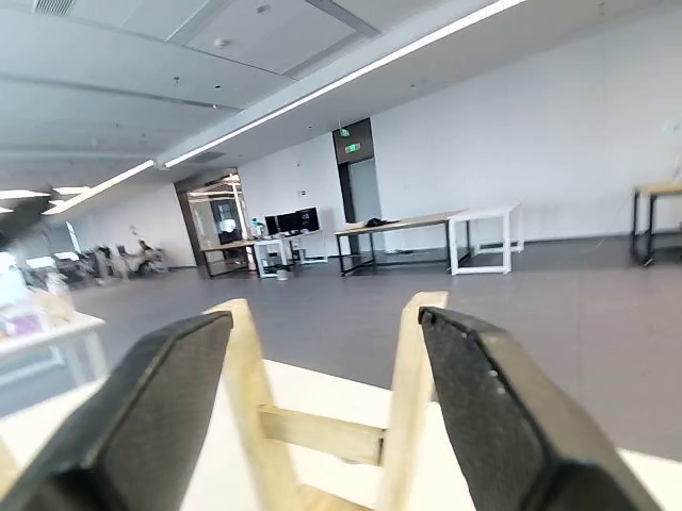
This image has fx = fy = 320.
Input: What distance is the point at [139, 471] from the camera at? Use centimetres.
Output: 5.7 cm
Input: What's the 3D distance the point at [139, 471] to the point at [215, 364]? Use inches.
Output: 1.3 in
